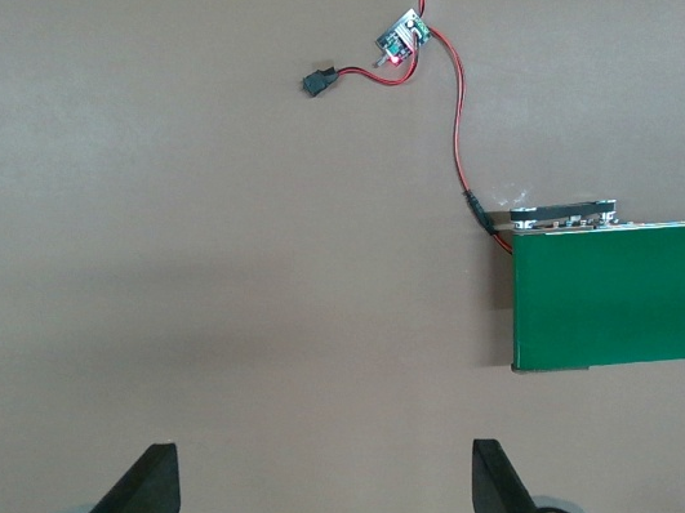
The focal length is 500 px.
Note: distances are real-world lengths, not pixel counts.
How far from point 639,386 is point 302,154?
503mm

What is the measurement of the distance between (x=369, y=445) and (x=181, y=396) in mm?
244

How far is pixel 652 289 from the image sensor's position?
51.2 centimetres

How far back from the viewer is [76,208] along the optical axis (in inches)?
22.98

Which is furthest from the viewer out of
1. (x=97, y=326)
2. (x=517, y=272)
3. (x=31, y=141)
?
(x=97, y=326)

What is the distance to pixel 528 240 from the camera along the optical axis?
51.0 centimetres

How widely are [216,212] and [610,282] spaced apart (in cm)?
43.9

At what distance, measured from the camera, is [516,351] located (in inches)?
21.10

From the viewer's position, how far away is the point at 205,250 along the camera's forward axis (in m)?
0.589

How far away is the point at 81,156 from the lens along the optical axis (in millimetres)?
573

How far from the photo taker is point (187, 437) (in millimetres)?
633

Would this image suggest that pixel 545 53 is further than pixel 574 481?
No

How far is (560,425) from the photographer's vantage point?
62.0cm

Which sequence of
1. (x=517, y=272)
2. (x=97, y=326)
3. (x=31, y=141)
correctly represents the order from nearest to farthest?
(x=517, y=272)
(x=31, y=141)
(x=97, y=326)

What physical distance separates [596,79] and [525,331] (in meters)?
0.291

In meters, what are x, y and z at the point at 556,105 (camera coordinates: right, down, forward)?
(0.239, -0.169, 0.550)

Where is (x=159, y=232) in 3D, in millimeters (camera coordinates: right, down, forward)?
(-212, -27, 586)

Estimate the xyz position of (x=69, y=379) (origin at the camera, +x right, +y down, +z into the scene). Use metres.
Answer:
(-0.337, 0.152, 0.622)

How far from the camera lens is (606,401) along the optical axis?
61.3cm

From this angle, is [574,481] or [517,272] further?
[574,481]

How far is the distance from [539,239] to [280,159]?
294 millimetres

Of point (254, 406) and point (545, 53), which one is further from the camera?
point (254, 406)

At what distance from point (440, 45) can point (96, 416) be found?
1.985 ft
